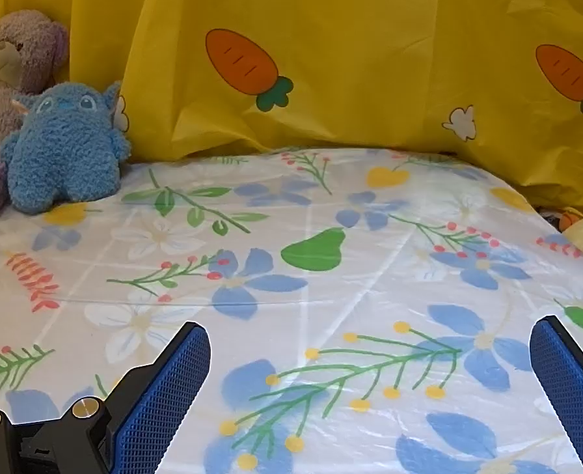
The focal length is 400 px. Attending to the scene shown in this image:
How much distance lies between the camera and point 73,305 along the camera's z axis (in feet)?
1.005

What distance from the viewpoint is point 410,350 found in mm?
269

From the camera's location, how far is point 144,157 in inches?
22.01

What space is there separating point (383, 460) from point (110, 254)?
0.318 metres

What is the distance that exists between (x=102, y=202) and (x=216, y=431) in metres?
0.363

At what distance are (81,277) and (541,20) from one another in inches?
29.47

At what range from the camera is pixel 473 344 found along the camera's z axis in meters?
0.270

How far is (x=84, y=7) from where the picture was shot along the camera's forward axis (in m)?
0.469

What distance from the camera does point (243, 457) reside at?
0.197 meters

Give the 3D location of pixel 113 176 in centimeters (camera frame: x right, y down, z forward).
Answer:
(-24.2, -7.6, 49.0)

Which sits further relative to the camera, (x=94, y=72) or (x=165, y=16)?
(x=94, y=72)

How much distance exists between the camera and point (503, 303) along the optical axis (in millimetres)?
311

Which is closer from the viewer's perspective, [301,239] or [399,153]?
[301,239]

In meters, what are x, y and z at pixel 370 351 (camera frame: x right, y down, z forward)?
(0.054, 0.082, 0.270)

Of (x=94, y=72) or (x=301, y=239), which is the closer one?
(x=301, y=239)

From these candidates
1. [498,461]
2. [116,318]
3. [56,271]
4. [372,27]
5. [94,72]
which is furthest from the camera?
[94,72]

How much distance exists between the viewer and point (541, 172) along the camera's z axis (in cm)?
60.8

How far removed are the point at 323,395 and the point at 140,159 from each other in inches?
18.18

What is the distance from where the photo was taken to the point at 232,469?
0.623ft

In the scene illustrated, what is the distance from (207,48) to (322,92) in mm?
192

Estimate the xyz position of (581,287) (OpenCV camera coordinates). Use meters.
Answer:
(0.286, 0.056, 0.318)

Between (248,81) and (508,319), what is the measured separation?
50.3cm

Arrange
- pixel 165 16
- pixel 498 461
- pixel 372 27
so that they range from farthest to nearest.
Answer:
pixel 372 27 → pixel 165 16 → pixel 498 461
